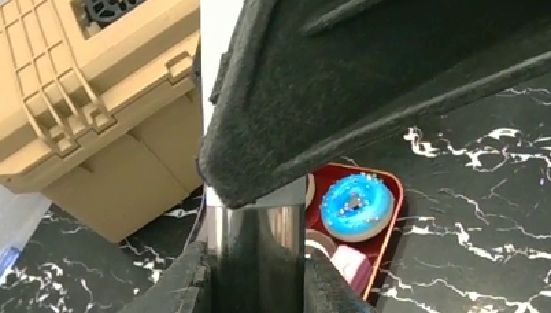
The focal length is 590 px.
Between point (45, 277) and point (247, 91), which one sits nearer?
point (247, 91)

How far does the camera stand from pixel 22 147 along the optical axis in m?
0.52

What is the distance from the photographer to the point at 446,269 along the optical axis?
20.33 inches

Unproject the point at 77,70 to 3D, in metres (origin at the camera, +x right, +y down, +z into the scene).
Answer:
(-0.169, -0.072, 0.506)

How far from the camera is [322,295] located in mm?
106

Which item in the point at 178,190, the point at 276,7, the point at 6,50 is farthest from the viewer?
the point at 178,190

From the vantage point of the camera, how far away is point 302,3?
101 millimetres

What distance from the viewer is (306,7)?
102mm

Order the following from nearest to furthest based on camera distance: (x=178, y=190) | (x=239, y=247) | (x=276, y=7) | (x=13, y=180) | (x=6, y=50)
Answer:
1. (x=276, y=7)
2. (x=239, y=247)
3. (x=13, y=180)
4. (x=6, y=50)
5. (x=178, y=190)

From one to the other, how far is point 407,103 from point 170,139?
50.1 cm

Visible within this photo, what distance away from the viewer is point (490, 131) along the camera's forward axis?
0.58m

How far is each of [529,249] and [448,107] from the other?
44.6 cm

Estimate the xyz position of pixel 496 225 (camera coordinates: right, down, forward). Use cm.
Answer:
(19.6, 6.2, 52.4)

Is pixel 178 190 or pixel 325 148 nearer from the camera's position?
pixel 325 148

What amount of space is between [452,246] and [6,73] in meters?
0.44

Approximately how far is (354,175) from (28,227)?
0.43 metres

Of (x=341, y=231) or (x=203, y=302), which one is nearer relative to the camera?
(x=203, y=302)

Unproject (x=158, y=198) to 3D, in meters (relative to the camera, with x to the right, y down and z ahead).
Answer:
(-0.127, 0.046, 0.642)

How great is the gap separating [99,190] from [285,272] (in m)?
0.50

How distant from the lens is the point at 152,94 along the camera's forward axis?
522 millimetres

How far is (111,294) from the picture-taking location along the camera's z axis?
24.93 inches

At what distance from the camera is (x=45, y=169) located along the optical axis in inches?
20.59

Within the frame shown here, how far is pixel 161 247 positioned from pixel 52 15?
0.860ft
